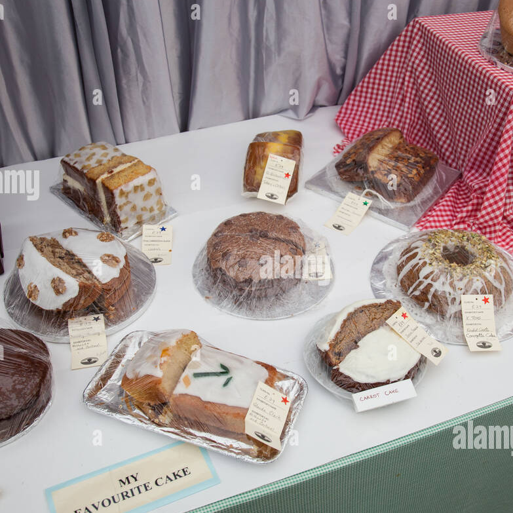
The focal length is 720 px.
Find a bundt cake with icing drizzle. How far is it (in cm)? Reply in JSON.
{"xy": [453, 270], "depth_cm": 124.6}
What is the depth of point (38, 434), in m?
1.084
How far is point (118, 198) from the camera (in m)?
1.351
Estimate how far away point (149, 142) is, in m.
1.664
